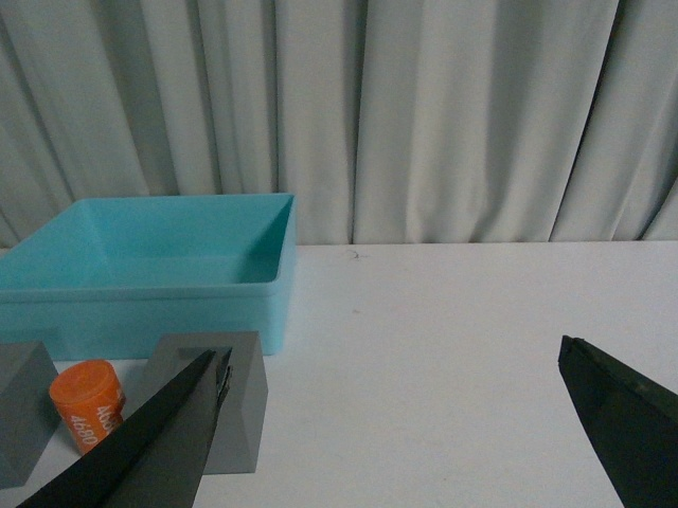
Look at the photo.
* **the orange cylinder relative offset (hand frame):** 20.5 cm left, 18.8 cm down, 15.3 cm forward
